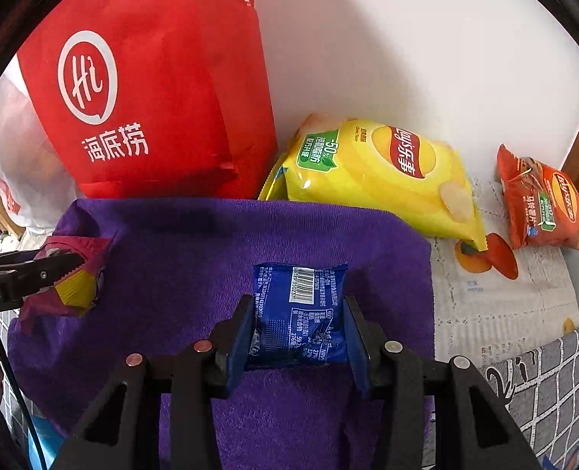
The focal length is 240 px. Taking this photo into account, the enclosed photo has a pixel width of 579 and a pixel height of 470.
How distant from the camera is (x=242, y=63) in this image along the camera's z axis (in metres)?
0.125

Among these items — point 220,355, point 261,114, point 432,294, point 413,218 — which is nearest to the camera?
point 220,355

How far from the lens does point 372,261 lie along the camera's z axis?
13.4 cm

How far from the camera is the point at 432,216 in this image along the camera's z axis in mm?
150

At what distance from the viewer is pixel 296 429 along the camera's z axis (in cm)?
9.4

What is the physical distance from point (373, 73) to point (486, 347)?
0.832 feet

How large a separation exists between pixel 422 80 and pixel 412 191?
13.2cm

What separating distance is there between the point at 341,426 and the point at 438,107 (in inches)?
11.29

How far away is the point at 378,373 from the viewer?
6.4cm

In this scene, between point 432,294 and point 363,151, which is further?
point 363,151

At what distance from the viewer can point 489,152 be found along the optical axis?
203mm

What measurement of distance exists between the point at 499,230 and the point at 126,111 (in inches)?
13.43

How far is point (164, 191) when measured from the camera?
170mm

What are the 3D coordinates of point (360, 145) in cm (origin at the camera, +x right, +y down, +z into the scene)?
(5.5, -7.1, 17.0)

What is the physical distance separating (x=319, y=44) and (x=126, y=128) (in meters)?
0.180

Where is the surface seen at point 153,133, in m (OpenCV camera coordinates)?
(-0.091, -0.068, 0.128)

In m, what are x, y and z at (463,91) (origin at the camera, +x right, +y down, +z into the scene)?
(0.181, -0.155, 0.164)

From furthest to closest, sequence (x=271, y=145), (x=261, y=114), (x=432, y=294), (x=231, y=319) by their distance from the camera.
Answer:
1. (x=271, y=145)
2. (x=261, y=114)
3. (x=432, y=294)
4. (x=231, y=319)

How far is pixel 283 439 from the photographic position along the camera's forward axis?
0.297ft

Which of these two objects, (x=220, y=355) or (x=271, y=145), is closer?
(x=220, y=355)

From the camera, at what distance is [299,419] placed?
0.097 metres

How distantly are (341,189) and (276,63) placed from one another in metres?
0.148
